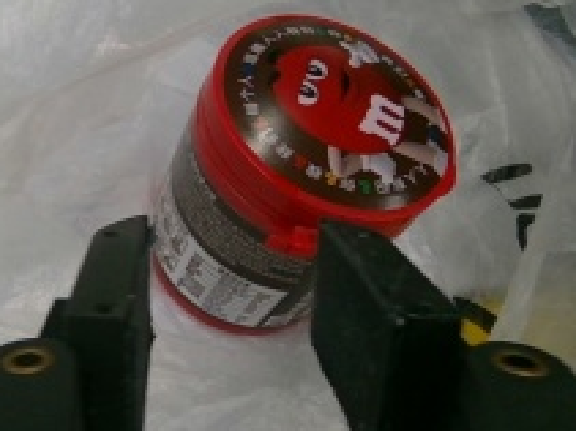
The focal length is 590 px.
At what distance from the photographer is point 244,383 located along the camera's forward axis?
179mm

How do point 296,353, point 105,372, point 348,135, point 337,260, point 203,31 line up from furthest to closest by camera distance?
1. point 203,31
2. point 296,353
3. point 348,135
4. point 337,260
5. point 105,372

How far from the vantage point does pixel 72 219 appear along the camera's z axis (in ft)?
0.607

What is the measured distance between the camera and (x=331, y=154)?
0.454ft

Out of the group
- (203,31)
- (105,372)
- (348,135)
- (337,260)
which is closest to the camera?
(105,372)

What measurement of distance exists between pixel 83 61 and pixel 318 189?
0.140 m

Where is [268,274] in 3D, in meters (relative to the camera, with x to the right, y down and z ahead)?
(-0.005, 0.015, 0.154)

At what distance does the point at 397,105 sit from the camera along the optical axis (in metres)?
0.156

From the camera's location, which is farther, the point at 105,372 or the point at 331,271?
the point at 331,271

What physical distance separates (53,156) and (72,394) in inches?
6.04

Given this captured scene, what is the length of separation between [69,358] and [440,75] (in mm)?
230

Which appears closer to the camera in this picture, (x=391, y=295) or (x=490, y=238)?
(x=391, y=295)

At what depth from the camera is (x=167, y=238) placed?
17.1 centimetres

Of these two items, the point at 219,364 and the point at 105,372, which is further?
the point at 219,364

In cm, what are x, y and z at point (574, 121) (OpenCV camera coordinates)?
(10.8, -3.6, 25.6)

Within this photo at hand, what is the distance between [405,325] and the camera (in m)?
0.078

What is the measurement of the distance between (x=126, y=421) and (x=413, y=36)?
0.236m

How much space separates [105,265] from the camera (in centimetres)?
8.5

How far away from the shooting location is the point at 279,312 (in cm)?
17.5

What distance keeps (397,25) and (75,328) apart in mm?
237

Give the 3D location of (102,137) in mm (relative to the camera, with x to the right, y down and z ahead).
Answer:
(-68, -29, 211)

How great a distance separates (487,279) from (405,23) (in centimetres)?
11.8

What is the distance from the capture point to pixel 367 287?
0.283ft
